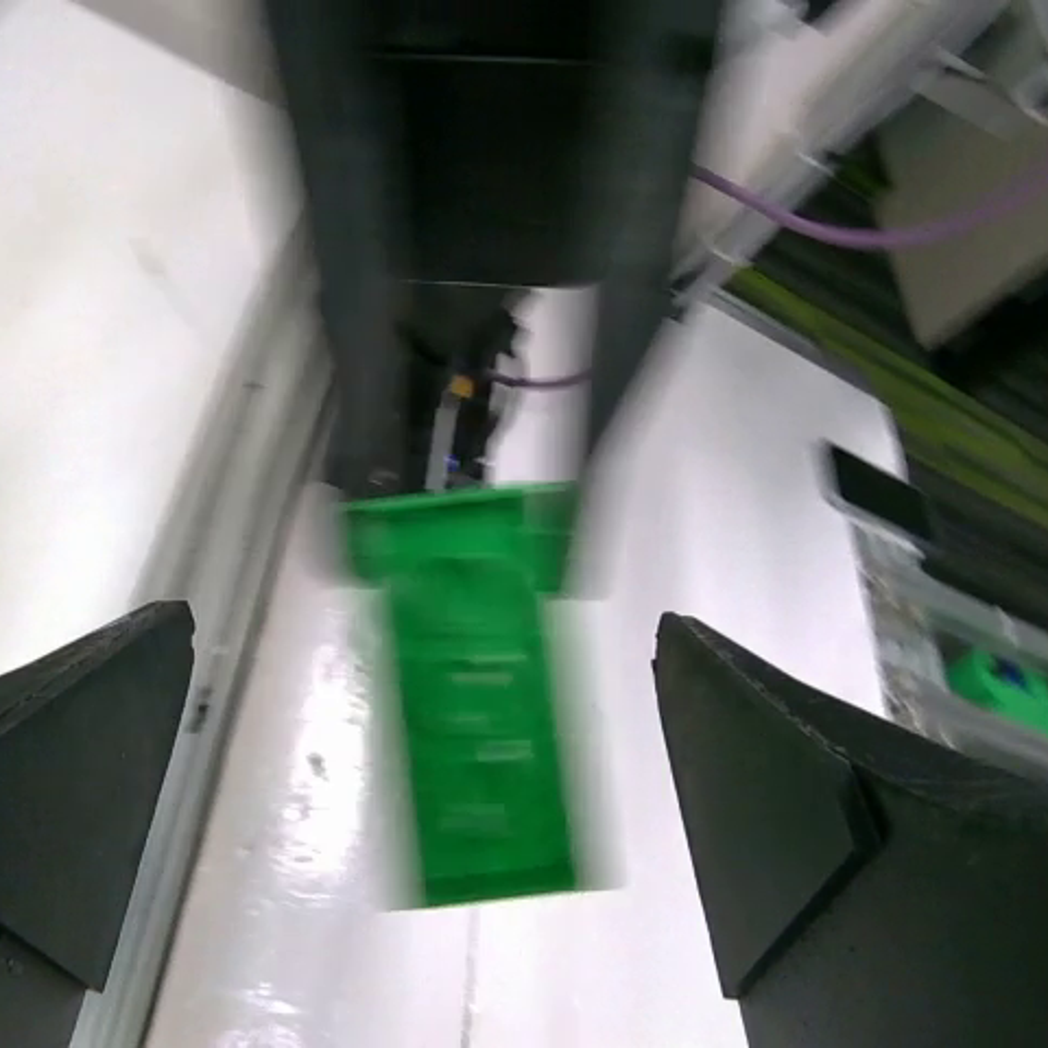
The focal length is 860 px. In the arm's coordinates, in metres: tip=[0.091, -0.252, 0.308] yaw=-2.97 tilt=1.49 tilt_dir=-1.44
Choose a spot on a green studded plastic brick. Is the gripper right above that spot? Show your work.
Green studded plastic brick: pixel (463, 566)
Spot straight below the gripper: (417, 627)
Offset right in the image ≈ -0.002 m
Offset up in the image ≈ 0.001 m
Image right, in the arm's axes = (cos(yaw), sin(yaw)) = (cos(-2.97), sin(-2.97)) = (-0.985, -0.171)
Image up, in the arm's axes = (-sin(yaw), cos(yaw)) = (0.171, -0.985)
Move = offset right × image right + offset up × image up = -0.002 × (-0.985, -0.171) + 0.001 × (0.171, -0.985) = (0.002, -0.001) m
New position = tip + move = (0.091, -0.252) + (0.002, -0.001) = (0.093, -0.253) m
Distance to move = √(0.002² + (-0.001)²) = 0.002 m
Lined up (within 0.02 m)? 0.002 < 0.02, so yes
